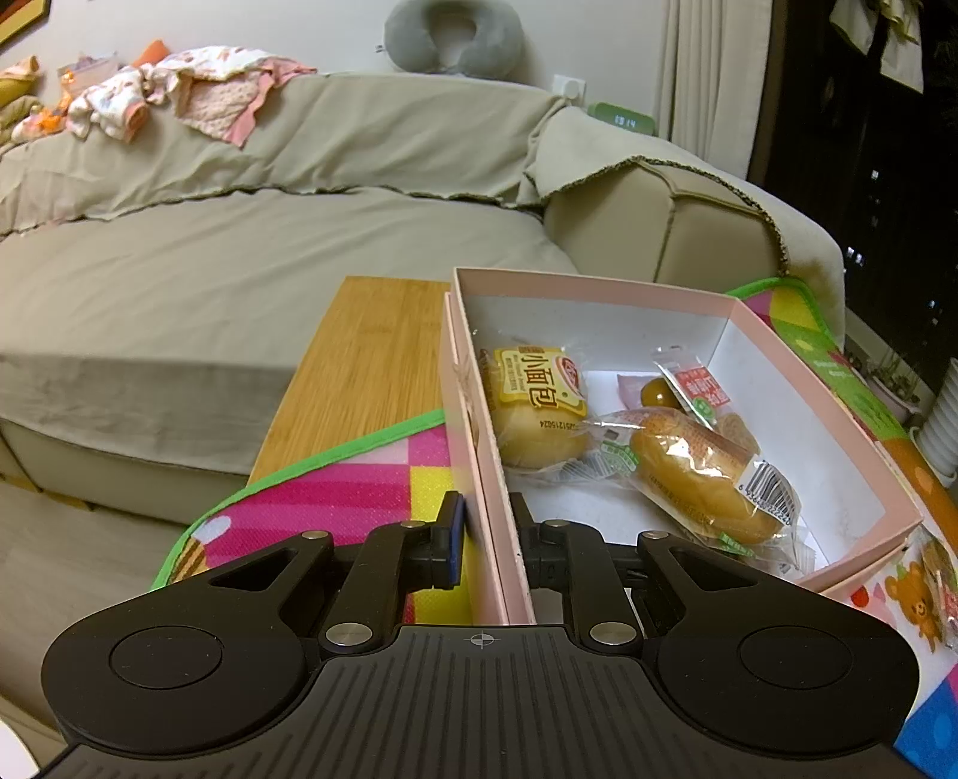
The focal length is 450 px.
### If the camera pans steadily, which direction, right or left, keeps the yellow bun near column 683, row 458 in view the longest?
right

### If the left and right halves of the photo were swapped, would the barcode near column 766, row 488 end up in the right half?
no

